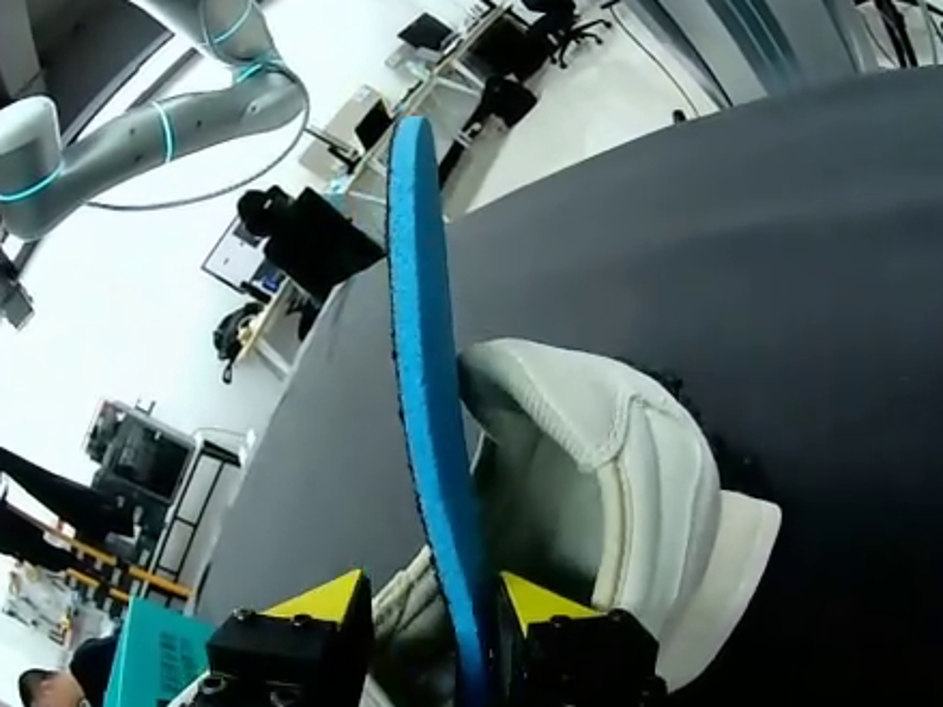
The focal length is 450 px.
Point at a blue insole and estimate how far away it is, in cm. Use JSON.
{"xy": [432, 394], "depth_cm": 9.9}
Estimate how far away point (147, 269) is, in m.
2.447
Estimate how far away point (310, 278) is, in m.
1.987
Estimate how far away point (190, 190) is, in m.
2.534
